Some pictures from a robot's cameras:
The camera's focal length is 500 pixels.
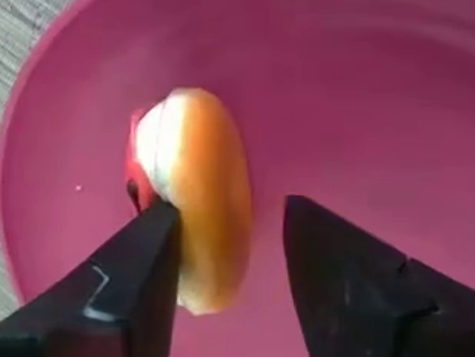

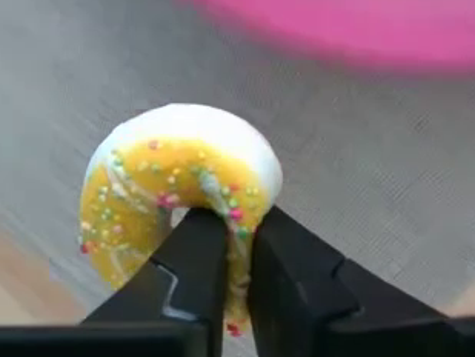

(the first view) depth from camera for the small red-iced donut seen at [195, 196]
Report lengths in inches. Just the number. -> 3.8
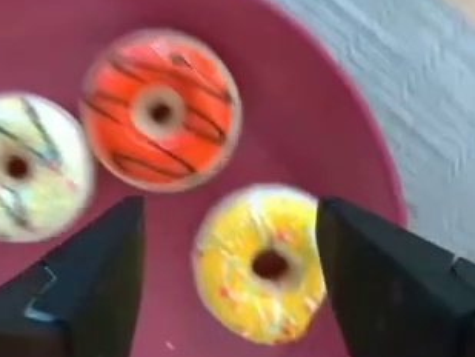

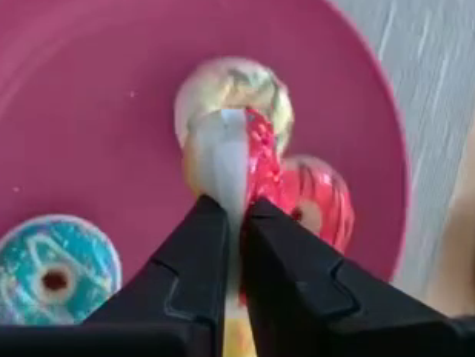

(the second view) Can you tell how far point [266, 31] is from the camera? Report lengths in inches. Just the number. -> 5.1
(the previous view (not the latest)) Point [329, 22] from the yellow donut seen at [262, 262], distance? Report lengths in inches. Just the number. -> 3.4
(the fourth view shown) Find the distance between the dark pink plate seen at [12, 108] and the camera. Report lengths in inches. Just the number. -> 7.1
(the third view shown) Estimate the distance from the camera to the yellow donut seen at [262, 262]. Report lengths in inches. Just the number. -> 6.6
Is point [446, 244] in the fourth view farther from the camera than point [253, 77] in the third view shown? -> Yep.
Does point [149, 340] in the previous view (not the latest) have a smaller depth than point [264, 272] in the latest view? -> Nope.
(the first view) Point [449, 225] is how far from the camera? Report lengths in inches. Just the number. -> 4.8
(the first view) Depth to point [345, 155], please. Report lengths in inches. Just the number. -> 4.8
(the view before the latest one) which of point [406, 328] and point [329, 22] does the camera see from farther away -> point [329, 22]
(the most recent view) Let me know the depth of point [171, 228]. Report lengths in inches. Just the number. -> 8.3
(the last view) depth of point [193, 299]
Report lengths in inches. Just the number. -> 2.5
